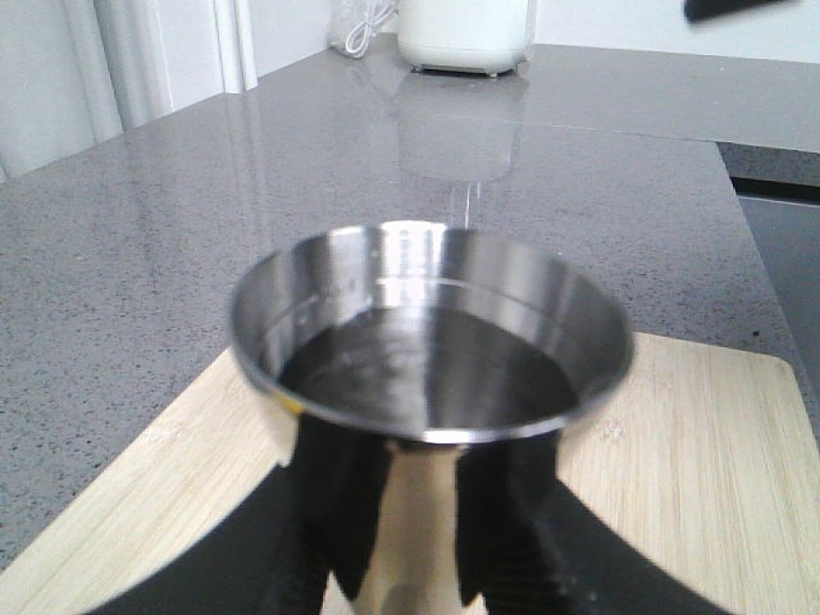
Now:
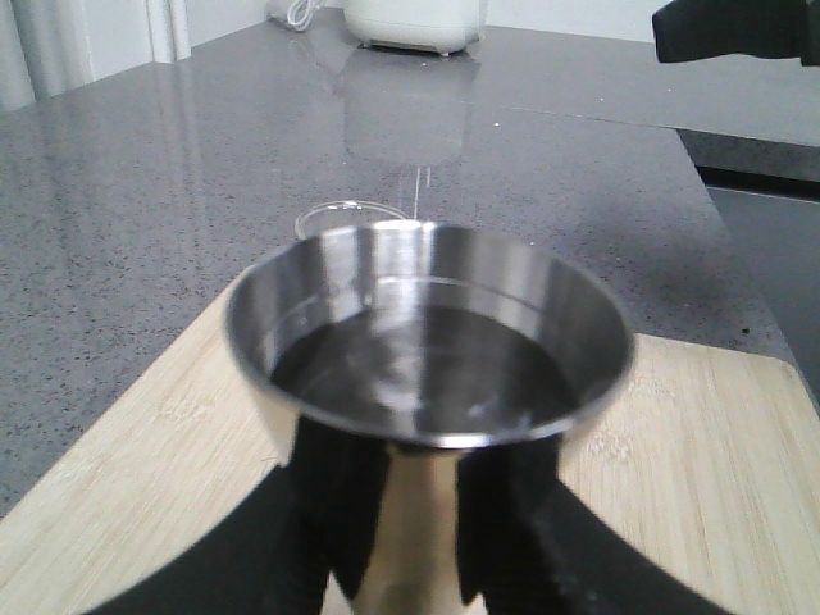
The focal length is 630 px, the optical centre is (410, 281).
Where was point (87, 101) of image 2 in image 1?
[167, 131]
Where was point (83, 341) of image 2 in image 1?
[165, 337]
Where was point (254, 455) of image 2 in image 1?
hidden
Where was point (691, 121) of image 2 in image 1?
[733, 133]
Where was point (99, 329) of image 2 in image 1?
[178, 327]
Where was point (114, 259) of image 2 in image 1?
[190, 269]
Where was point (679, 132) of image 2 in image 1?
[719, 145]
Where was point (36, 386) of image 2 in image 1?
[128, 372]
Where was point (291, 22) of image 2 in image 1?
[349, 50]
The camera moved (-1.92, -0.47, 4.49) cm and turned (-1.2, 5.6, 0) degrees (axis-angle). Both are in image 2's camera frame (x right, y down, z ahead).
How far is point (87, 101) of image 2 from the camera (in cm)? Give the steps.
Same point in image 1: (167, 131)
Lens distortion: small
Without the rotation = (167, 131) rotated by (1.2, -5.6, 0) degrees = (92, 110)
Shift in y = 110 - 101 = 9 px, too small to triangulate
Depth ≈ 63.2 cm
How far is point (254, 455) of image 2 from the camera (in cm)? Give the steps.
Same point in image 1: hidden, so can't triangulate
Depth ≈ 23.0 cm
